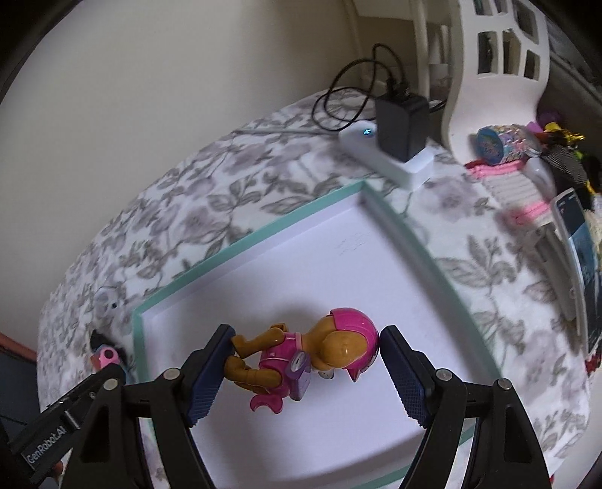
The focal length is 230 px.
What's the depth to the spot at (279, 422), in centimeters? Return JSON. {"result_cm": 15.7}
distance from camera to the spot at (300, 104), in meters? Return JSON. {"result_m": 0.375}
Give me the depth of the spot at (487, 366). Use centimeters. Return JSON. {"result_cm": 11.9}
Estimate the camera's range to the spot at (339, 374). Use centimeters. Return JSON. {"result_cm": 16.5}
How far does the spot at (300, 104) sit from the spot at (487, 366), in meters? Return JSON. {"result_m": 0.489}
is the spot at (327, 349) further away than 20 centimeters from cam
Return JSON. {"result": false}
